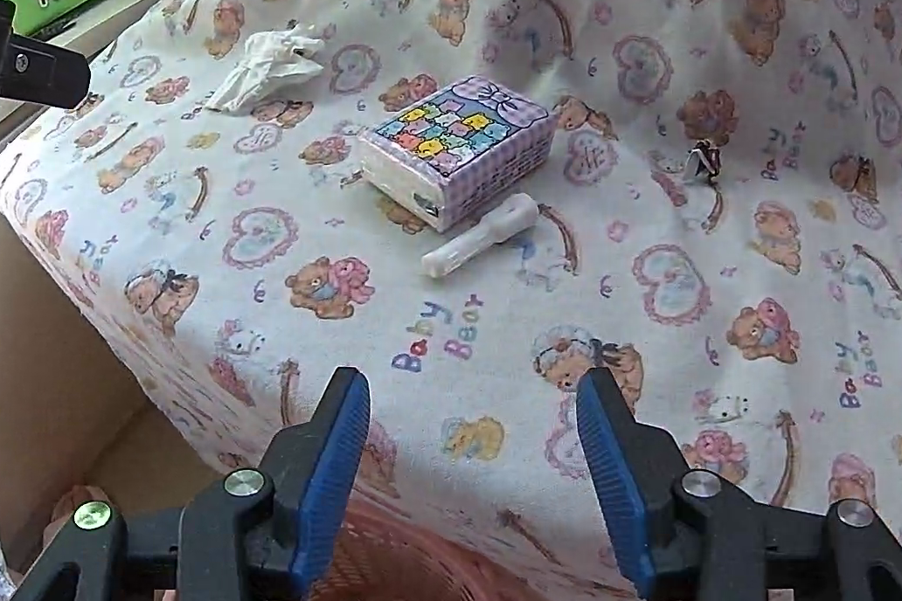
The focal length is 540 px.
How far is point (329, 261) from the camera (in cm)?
20.6
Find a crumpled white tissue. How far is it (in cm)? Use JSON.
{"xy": [270, 69], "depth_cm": 28.4}
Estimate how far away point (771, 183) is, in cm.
24.7
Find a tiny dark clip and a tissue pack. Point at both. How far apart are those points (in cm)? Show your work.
Tiny dark clip: at (704, 162), depth ≈ 23.8 cm
Tissue pack: at (458, 149), depth ≈ 20.9 cm
Offset in the image plane ≈ 11.7 cm
Depth offset = 23.8 − 20.9 = 2.9 cm
Distance = √(offset in the image plane² + depth offset²) = √(11.7² + 2.9²) = 12.1 cm
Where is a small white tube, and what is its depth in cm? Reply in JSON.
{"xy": [482, 235], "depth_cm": 20.6}
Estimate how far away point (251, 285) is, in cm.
19.5
